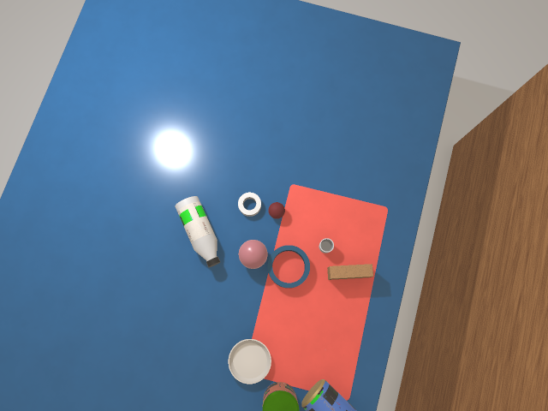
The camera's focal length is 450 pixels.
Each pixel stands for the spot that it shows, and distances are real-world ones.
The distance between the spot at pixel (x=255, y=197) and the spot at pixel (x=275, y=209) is 0.062 m.
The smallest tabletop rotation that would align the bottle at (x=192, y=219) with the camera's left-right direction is 65 degrees.
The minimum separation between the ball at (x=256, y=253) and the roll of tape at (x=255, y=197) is 0.063 m.
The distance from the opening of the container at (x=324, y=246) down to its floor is 0.030 m.
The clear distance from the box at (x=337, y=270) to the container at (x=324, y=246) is 0.033 m.
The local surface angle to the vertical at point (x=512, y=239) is 0 degrees.
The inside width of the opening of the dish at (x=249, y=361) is 0.091 m.
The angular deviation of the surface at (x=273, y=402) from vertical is 90 degrees.
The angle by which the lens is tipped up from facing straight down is 12 degrees.
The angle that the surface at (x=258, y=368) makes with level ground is 1 degree.
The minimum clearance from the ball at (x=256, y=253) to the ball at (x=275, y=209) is 0.066 m.
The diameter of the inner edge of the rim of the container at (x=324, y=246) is 0.029 m.
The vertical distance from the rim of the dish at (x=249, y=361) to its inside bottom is 0.012 m.
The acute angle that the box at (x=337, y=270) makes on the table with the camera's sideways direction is 3 degrees.
